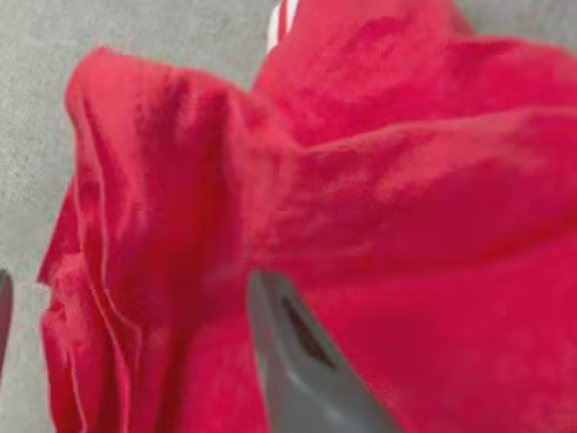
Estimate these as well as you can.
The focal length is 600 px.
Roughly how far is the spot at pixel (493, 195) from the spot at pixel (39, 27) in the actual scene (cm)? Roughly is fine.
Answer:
Around 25 centimeters, point to point.
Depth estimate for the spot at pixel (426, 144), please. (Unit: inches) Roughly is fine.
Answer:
5 inches, roughly.
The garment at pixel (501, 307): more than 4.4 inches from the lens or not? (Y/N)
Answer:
Y.
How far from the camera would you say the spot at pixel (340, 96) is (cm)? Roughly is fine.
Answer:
It's 16 centimeters away.
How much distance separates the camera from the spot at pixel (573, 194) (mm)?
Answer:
That's 136 millimeters.
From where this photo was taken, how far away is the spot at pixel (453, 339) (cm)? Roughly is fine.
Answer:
Estimated at 14 centimeters.
